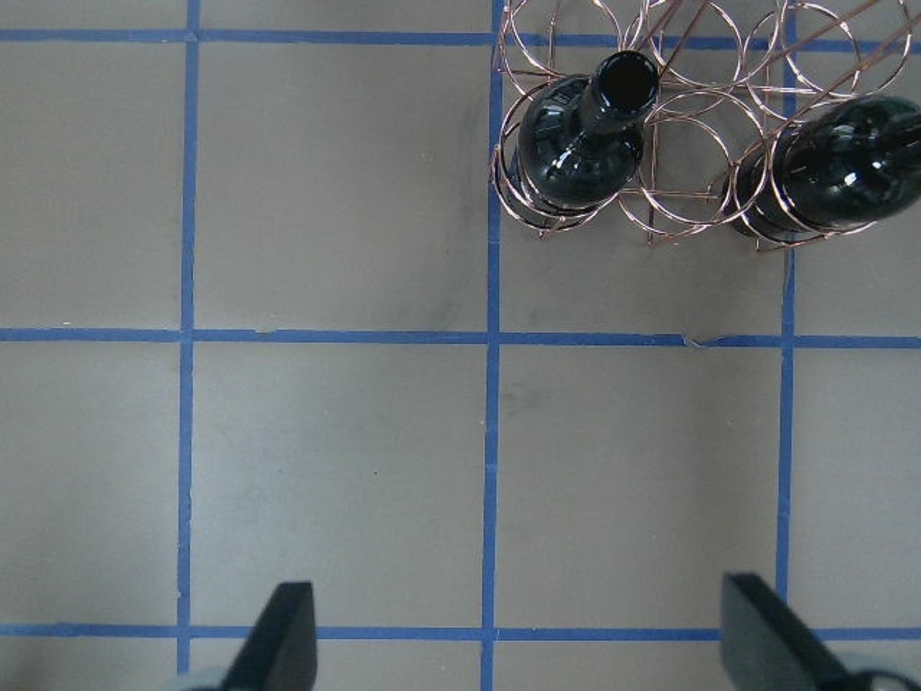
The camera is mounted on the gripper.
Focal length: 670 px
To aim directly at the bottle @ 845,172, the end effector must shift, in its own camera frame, up.
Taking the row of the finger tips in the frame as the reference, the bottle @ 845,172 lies above it.
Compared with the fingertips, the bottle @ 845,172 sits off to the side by 201 mm to the right.
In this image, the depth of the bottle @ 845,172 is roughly 371 mm.
